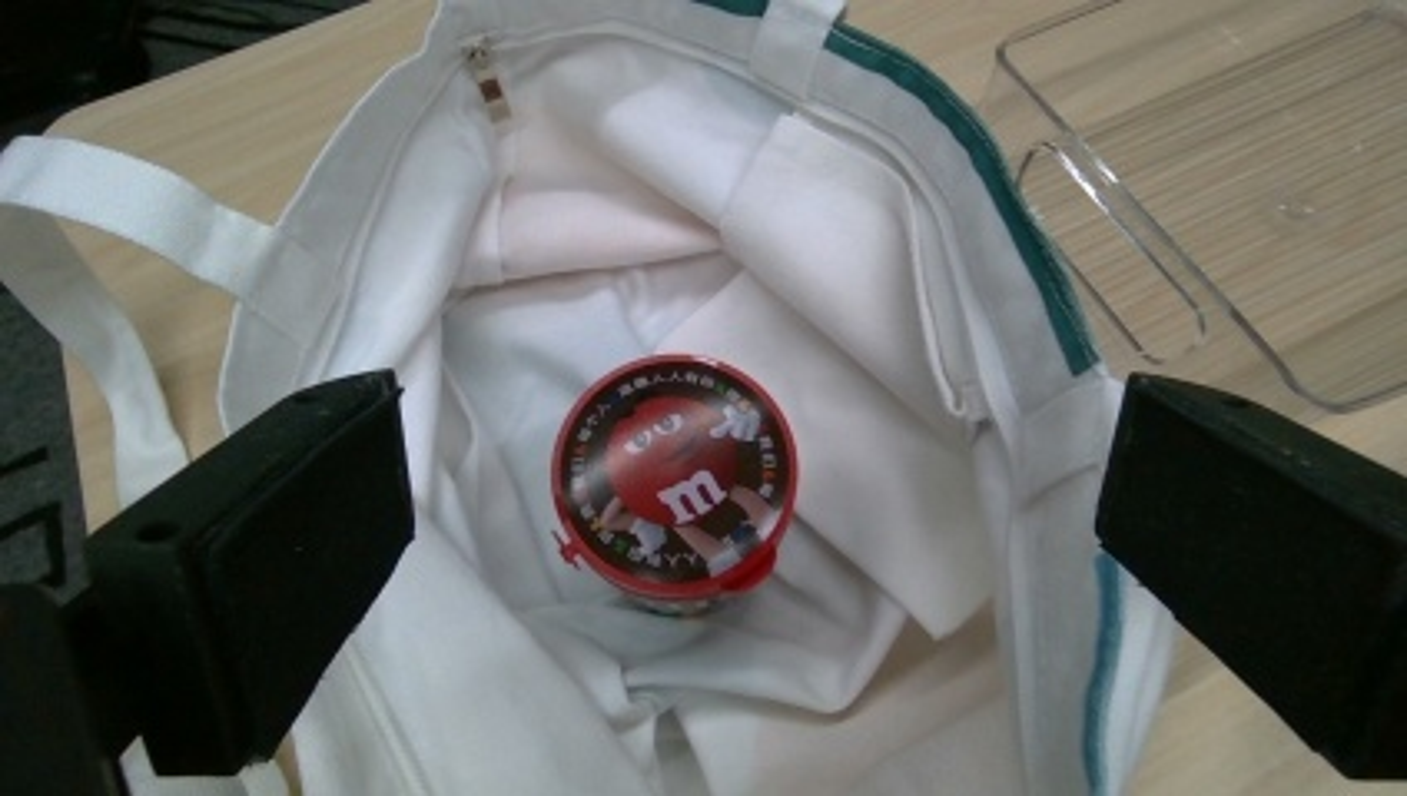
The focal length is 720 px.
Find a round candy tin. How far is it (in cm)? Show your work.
Position in the image: (675, 456)
Edge pixels: (555, 484), (794, 484)
Size in the image = 794 − 555 = 239 px
Physical size ≈ 6.2 cm
Depth = focal length × physical size ÷ size in the image = 720 × 6.2 ÷ 239 = 18.7 cm
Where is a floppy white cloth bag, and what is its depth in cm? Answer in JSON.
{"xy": [638, 177], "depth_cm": 28.5}
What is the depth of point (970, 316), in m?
0.211
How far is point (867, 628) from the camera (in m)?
0.225
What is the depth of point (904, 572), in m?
0.221
